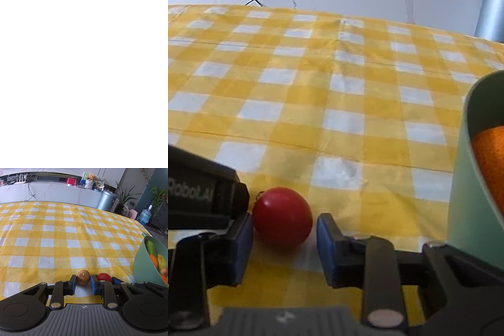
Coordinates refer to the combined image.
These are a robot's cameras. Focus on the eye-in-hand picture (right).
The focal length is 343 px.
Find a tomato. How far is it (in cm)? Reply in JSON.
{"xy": [282, 217], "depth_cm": 15.5}
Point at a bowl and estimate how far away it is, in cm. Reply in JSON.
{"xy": [464, 161], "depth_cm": 10.5}
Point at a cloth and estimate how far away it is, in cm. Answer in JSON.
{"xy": [292, 70], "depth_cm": 31.5}
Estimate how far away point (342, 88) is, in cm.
29.1
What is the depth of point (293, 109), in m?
0.26
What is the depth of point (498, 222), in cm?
7.7
